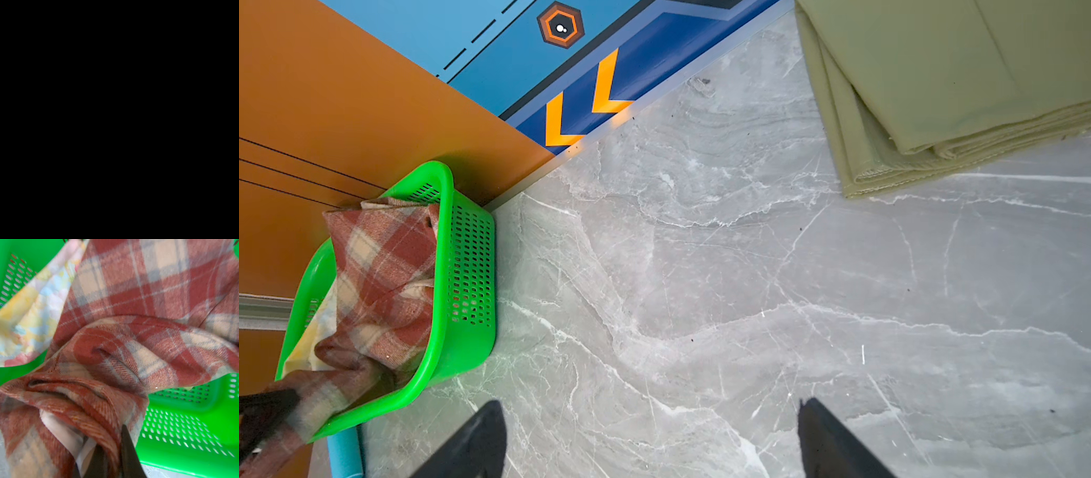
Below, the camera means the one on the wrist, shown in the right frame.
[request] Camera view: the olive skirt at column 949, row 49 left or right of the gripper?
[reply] right
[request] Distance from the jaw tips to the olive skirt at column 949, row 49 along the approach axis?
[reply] 207 millimeters
